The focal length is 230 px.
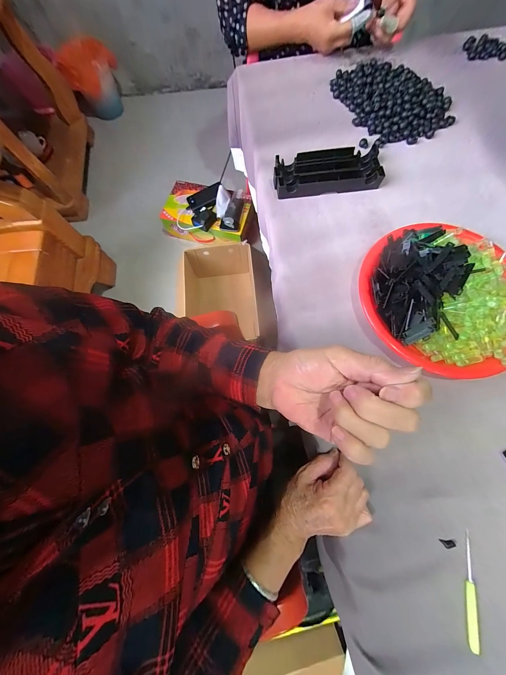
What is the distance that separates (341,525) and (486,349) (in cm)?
31.8

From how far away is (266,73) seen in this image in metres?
0.582

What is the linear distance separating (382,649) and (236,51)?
4.081ft

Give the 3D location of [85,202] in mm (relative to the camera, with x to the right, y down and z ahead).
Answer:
(-757, -610, 1056)

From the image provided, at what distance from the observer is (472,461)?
31.6 centimetres

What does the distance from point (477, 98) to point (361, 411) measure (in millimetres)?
827

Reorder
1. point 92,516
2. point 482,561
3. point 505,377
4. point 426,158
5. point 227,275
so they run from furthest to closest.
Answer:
point 227,275
point 426,158
point 505,377
point 482,561
point 92,516

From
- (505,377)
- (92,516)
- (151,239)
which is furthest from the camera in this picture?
(151,239)

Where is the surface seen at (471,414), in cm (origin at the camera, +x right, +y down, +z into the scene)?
(31.5, 11.1, 33.7)

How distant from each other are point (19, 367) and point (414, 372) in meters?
0.261

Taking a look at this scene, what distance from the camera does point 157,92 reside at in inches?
52.93

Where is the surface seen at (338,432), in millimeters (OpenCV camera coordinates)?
(63, 70, 172)

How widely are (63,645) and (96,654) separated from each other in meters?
0.023

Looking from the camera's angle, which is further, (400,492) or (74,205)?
(74,205)

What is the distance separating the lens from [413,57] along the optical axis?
571mm

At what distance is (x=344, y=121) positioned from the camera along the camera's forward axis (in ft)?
1.716

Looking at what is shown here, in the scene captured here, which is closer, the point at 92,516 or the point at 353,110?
the point at 92,516

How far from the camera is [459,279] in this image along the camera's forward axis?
34.4 cm

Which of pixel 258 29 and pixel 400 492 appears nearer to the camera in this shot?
pixel 400 492

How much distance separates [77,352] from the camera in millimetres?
188

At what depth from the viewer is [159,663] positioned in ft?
0.521

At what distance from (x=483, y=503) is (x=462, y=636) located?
0.475ft

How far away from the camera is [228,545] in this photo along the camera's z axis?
25.9cm
